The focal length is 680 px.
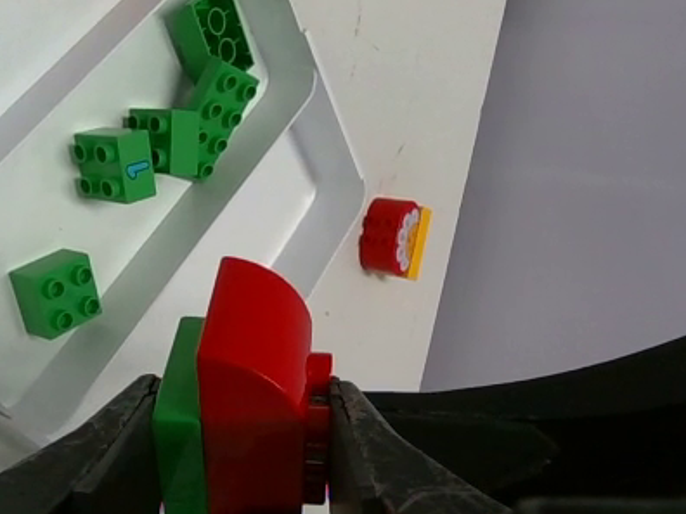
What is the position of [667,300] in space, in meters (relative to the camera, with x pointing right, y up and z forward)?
(0.321, -0.045, 0.708)

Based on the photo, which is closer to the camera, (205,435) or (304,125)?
(205,435)

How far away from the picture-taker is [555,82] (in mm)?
800

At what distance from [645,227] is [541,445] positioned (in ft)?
2.036

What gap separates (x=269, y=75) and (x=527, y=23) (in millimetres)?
493

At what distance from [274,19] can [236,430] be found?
327 millimetres

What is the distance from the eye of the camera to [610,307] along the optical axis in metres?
0.731

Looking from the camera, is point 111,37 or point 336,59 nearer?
point 111,37

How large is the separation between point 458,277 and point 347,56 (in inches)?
14.27

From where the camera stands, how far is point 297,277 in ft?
1.508

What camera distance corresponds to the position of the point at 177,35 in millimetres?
357

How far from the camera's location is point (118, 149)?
0.993ft

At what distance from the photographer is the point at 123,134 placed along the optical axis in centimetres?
30.7

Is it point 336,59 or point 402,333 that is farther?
point 402,333

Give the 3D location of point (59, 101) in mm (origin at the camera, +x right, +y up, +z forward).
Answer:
(-121, 66, 284)

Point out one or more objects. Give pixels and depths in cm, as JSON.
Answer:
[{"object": "green plate", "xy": [184, 468], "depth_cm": 8.9}]

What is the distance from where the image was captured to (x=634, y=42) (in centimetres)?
76.8

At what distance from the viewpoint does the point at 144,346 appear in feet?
1.240
